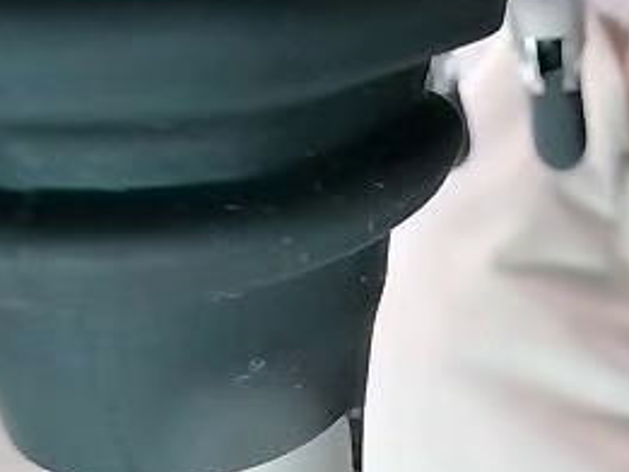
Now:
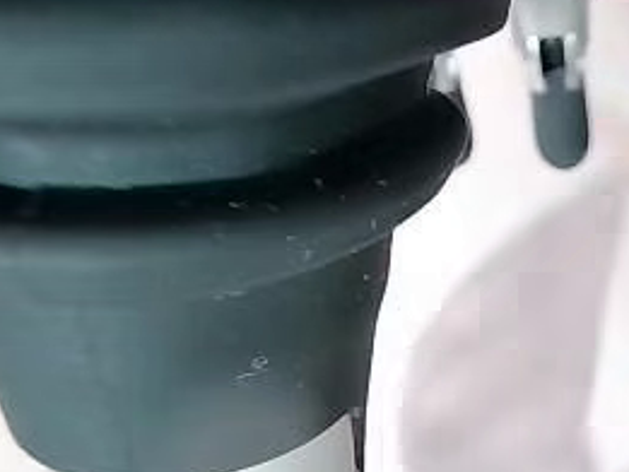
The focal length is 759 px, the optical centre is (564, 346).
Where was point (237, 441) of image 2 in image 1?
on the gripper
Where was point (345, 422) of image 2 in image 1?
on the gripper
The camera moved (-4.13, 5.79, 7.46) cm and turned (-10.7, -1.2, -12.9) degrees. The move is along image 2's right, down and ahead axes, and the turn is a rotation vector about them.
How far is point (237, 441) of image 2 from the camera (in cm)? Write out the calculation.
Same point in image 1: it moves with the camera, so can't triangulate
Depth ≈ 6.1 cm
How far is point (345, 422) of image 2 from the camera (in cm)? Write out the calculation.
Same point in image 1: it moves with the camera, so can't triangulate
Depth ≈ 6.9 cm
